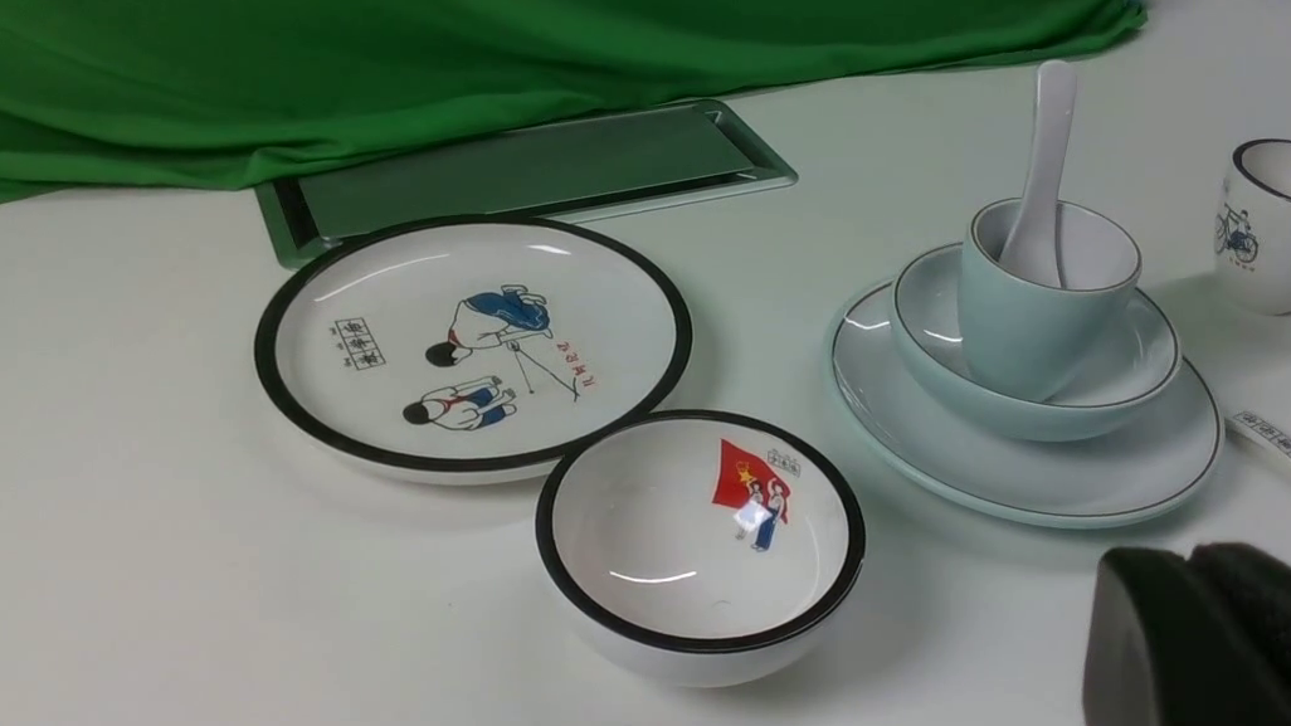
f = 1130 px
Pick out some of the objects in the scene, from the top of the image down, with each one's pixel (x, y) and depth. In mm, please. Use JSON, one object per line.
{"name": "green tray", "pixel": [607, 166], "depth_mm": 682}
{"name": "white spoon", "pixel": [1029, 251], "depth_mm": 517}
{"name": "light blue cup", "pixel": [1022, 339], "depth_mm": 486}
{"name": "white plate", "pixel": [453, 350], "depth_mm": 527}
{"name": "light blue bowl", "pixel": [1138, 354], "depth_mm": 516}
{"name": "white plate", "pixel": [1146, 468], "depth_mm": 502}
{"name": "white bowl", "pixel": [687, 547], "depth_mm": 437}

